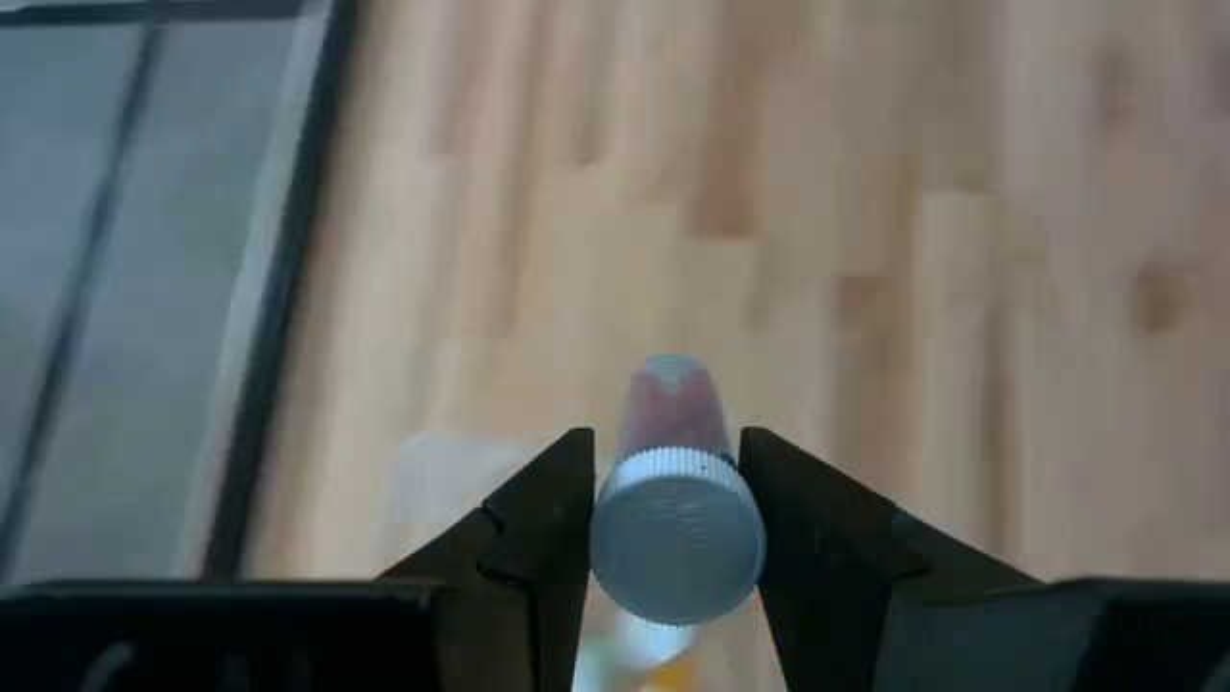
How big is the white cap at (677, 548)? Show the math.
Real span ~ 2.5 cm
Opposite edges: (677, 448), (677, 623)
Span in the image = 623 - 448 = 175 px
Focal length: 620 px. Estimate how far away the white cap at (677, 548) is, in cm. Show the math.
Distance = focal length * real span / span in the image = 620 * 2.5 / 175 = 8.9 cm
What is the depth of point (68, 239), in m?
1.543
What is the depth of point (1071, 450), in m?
0.298
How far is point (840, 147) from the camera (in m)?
0.349
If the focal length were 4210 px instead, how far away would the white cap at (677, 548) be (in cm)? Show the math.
Distance = focal length * real span / span in the image = 4210 * 2.5 / 175 = 60.1 cm
